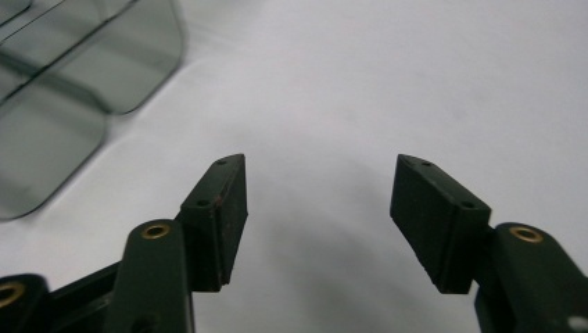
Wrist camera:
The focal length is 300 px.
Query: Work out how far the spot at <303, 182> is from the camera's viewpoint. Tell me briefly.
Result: Close to 13.4 centimetres.
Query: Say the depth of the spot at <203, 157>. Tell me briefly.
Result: About 13.9 centimetres.
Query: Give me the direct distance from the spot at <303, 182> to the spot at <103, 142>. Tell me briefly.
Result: Best guess: 9.7 centimetres.
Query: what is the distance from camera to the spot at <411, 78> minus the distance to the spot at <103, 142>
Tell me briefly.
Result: About 2.4 centimetres.
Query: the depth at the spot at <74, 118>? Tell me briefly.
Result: Roughly 14.9 centimetres.
